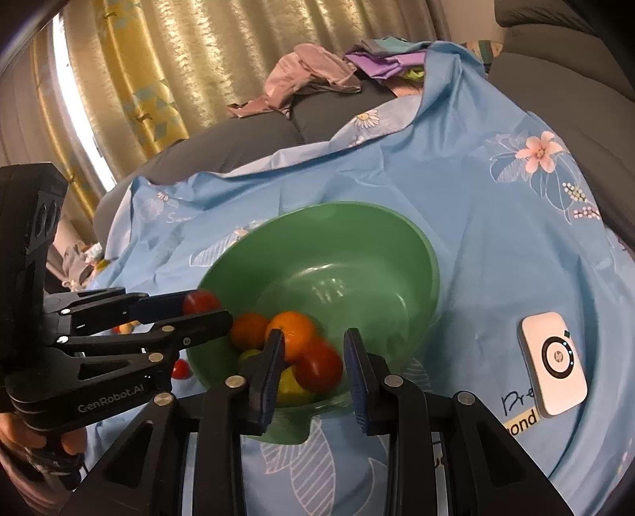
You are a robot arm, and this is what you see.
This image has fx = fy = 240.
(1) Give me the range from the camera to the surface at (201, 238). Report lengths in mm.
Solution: roughly 454 mm
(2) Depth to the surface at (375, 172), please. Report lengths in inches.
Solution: roughly 17.1 in
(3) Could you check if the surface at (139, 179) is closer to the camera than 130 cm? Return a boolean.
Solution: true
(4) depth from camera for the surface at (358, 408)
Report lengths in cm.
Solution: roughly 7.4 cm
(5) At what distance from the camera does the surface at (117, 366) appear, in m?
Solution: roughly 0.072 m
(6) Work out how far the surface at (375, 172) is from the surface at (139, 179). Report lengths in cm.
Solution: roughly 62.9 cm
